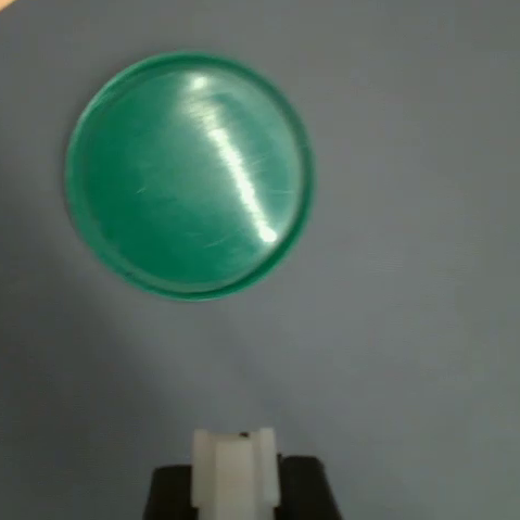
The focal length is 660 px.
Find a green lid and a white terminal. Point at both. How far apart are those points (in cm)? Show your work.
Green lid: pixel (187, 176), depth ≈ 24.1 cm
White terminal: pixel (236, 468), depth ≈ 10.6 cm
Gap across the image ≈ 6.5 cm
Depth gap = 24.1 - 10.6 = 13.5 cm
Straight-line distance = √(gap across the image² + depth gap²) = √(6.5² + 13.5²) = 15.0 cm
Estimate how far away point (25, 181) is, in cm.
24.0
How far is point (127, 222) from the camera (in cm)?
24.1
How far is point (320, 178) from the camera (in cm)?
24.8
